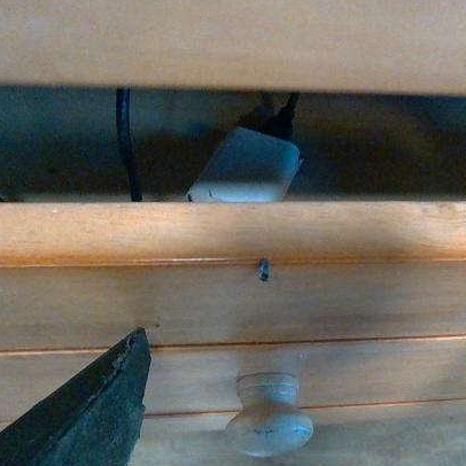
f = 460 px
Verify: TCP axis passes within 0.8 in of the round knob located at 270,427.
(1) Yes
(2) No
(2)
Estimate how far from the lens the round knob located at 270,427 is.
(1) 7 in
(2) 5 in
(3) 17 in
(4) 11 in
(2)
